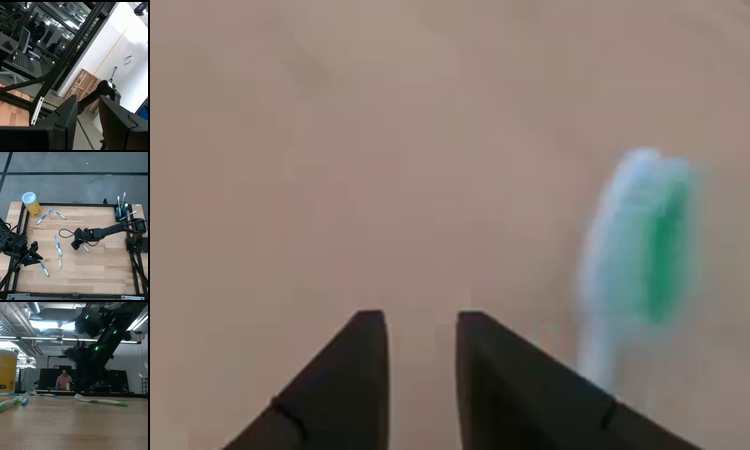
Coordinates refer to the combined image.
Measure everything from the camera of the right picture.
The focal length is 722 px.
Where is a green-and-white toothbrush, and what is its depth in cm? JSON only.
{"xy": [629, 260], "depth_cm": 13.6}
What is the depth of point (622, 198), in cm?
13.9
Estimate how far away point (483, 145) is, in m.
0.147
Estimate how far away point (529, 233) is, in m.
0.141
